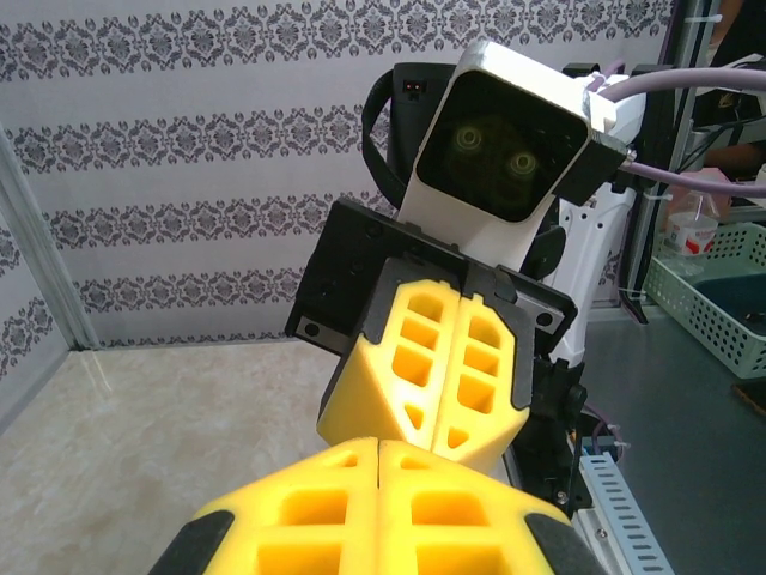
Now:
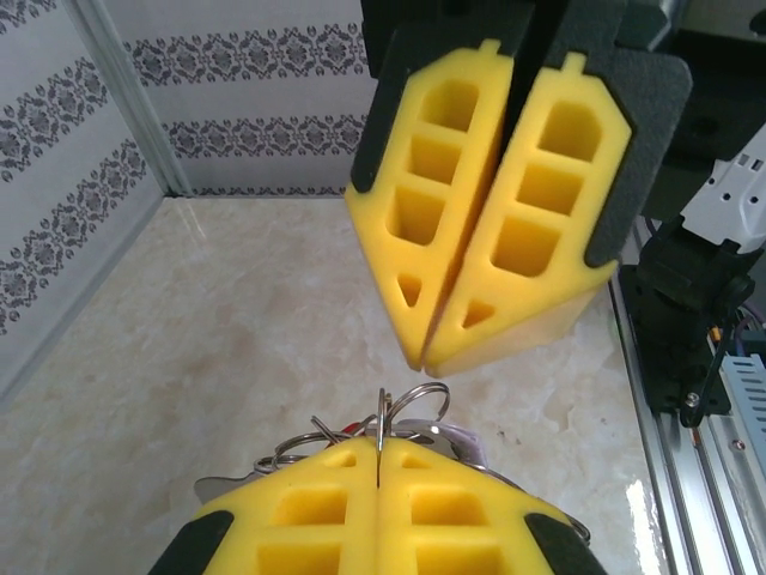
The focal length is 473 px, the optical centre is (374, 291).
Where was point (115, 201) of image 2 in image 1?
[16, 359]
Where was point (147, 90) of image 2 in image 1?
[62, 252]
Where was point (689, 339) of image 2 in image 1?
[553, 444]
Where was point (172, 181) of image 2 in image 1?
[80, 335]
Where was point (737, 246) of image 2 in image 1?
[567, 362]
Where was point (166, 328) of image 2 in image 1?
[65, 487]
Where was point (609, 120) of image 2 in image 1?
moved
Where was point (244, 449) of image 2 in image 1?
out of view
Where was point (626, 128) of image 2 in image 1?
moved
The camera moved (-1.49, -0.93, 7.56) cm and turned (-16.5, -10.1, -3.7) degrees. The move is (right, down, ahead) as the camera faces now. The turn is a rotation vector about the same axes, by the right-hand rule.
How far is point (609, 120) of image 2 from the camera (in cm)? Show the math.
Same point in image 1: it moved, so can't triangulate
Estimated depth ~ 8.5 cm
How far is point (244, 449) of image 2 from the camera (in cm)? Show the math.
Same point in image 1: out of view, so can't triangulate
Estimated depth ~ 48.4 cm
